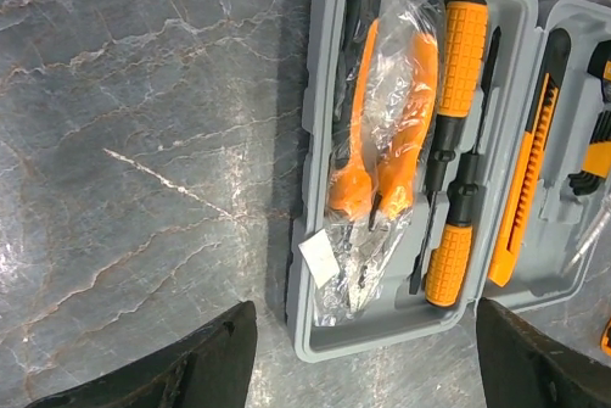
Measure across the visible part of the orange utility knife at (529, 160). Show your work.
True size ~ 15.5 cm
Edges: (498, 284), (563, 31)
Size in the image = sqrt((563 - 498)**2 + (284 - 31)**2) = 261 px
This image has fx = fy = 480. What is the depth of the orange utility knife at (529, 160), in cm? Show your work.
Distance from the camera = focal length * true size / size in the image = 480 * 15.5 / 261 = 28.5 cm
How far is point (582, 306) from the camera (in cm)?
44.9
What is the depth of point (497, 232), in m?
0.296
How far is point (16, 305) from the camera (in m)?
0.191
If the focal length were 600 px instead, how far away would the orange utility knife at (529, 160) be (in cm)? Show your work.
Distance from the camera = focal length * true size / size in the image = 600 * 15.5 / 261 = 35.6 cm
